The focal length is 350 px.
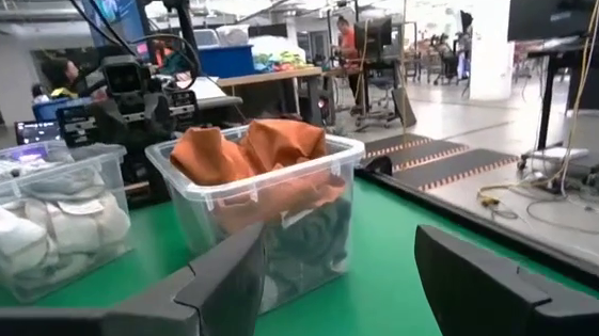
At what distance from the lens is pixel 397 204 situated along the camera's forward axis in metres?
0.566

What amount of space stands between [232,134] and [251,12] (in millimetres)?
5300

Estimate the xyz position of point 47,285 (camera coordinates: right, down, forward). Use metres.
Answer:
(-0.306, 0.143, 0.422)

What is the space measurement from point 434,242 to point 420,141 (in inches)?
166.67

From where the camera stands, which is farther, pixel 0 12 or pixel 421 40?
pixel 421 40

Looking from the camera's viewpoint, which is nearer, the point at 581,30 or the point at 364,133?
the point at 581,30

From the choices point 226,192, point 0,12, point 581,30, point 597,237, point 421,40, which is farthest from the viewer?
point 421,40

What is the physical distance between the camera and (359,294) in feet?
1.180

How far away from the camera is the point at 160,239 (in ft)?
1.747

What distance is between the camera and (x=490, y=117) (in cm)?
468.6

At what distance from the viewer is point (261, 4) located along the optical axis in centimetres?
527.4

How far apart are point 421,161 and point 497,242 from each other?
123.46 inches

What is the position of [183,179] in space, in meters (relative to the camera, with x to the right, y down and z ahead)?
(-0.102, 0.010, 0.307)

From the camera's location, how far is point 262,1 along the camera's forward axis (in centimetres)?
526.3

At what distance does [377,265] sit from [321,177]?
0.149 meters

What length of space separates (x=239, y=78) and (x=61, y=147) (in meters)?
2.000

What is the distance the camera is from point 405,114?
15.597 feet

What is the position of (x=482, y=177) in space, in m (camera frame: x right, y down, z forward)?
(1.544, 0.081, 2.851)

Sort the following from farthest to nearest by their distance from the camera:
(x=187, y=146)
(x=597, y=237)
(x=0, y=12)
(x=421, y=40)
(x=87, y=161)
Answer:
(x=421, y=40)
(x=0, y=12)
(x=597, y=237)
(x=87, y=161)
(x=187, y=146)

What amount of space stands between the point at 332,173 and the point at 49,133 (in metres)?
1.128

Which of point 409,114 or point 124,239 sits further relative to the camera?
point 409,114

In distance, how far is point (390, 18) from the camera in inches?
182.76

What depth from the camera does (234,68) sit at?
2.377m
